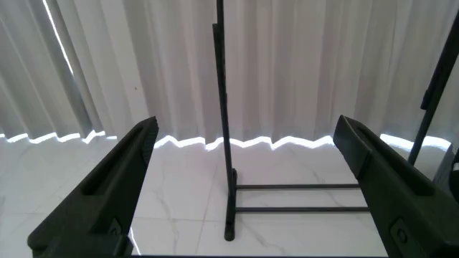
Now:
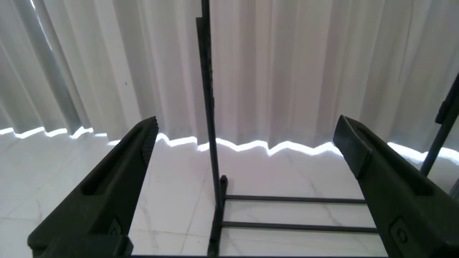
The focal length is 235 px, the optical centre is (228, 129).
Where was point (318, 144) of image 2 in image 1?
[317, 137]
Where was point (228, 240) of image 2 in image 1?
[242, 223]
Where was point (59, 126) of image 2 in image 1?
[71, 131]
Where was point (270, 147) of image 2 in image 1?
[273, 142]
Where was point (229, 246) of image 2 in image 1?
[243, 228]
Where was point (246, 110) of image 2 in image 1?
[250, 109]
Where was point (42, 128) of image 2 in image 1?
[54, 134]
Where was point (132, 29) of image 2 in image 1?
[144, 37]
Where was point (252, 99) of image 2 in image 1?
[255, 98]
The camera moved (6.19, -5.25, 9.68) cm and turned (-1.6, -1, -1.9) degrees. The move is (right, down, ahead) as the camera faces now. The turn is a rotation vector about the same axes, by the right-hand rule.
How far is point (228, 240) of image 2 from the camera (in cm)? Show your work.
Same point in image 1: (242, 223)
Lens distortion: small
With the camera's turn undone = (242, 223) rotated by (1.6, 1, 1.9) degrees = (243, 216)
Disparity in y = 216 - 240 = -24 px
Pixels from centre = 216 - 129 = 87 px
Depth = (focal length * move down - pixels from centre * move ahead) / disparity = (235 * (-5.25) - 87 * 9.68) / (-24) = (-1233.75 - 842.16) / (-24) = -2075.91 / (-24) = 86.5 cm
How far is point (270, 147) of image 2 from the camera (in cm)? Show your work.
Same point in image 1: (273, 142)
Lens distortion: small
With the camera's turn undone = (273, 142) rotated by (1.6, 1, 1.9) degrees = (277, 137)
Disparity in y = 137 - 147 = -10 px
Pixels from centre = 137 - 129 = 8 px
Depth = (focal length * move down - pixels from centre * move ahead) / disparity = (235 * (-5.25) - 8 * 9.68) / (-10) = (-1233.75 - 77.44) / (-10) = -1311.19 / (-10) = 131.1 cm
